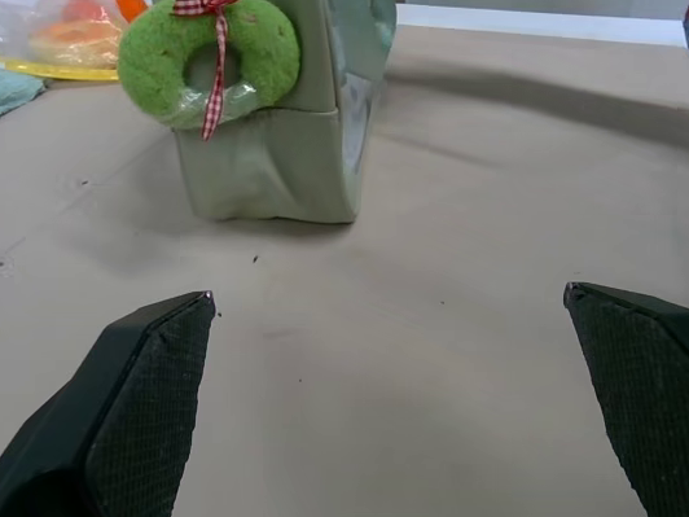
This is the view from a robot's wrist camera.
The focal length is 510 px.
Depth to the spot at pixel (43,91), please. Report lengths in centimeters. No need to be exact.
About 50 cm from the camera.
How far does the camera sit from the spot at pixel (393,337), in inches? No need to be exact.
Somewhere near 9 in.
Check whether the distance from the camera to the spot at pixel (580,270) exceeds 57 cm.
no
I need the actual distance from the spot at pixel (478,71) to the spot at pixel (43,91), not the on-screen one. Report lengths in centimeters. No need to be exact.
It comes to 42 cm.
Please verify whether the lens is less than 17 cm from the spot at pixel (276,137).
no
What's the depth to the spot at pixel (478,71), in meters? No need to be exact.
Roughly 0.48 m from the viewpoint.
